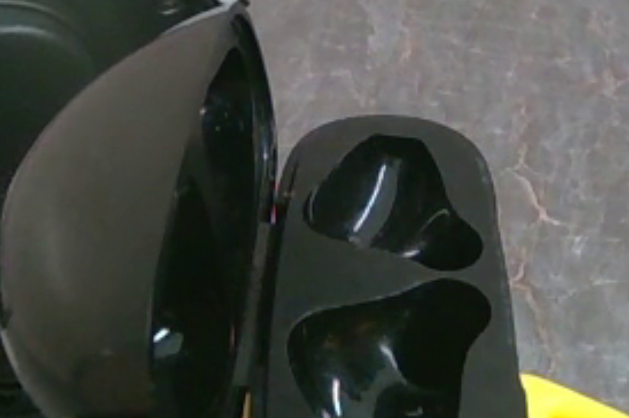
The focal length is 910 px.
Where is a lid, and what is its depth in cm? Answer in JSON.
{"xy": [136, 214], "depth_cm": 5.9}
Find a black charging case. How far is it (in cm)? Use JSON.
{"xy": [182, 279], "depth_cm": 6.2}
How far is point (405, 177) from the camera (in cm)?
9.0
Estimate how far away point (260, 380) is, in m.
0.066
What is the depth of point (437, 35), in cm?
59.3
